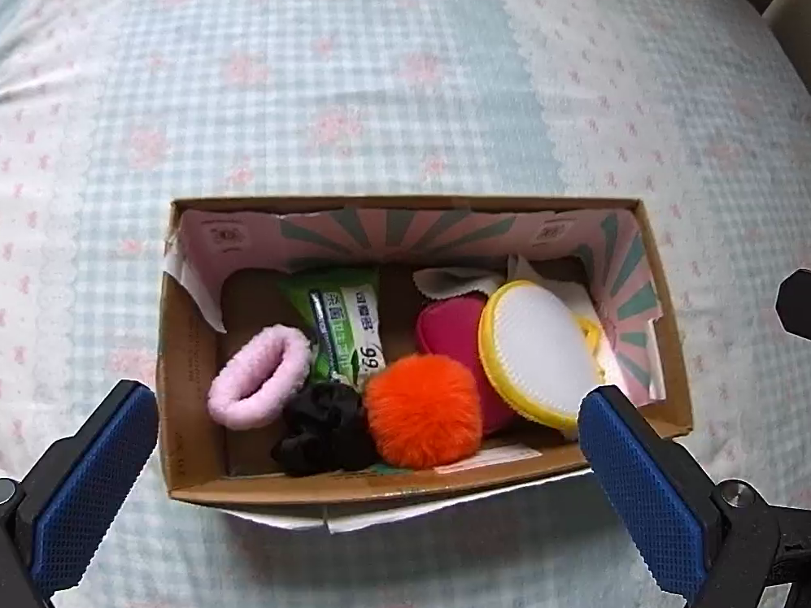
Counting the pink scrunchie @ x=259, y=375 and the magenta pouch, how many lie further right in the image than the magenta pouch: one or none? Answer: None.
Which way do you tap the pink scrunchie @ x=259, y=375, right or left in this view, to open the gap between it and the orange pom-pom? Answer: Left.
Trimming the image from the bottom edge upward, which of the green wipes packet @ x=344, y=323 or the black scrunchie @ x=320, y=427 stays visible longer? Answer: The green wipes packet.
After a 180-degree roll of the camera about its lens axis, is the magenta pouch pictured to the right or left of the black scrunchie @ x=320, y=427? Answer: Left.
